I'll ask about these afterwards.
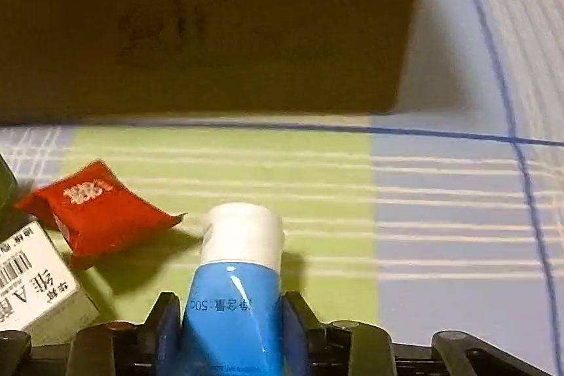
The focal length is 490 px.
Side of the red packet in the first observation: left.
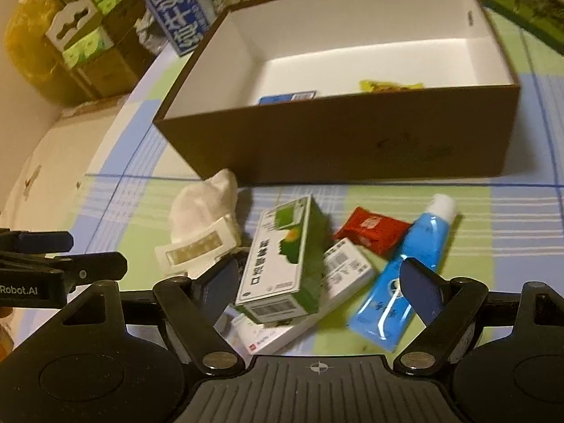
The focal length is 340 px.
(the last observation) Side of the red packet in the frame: right.
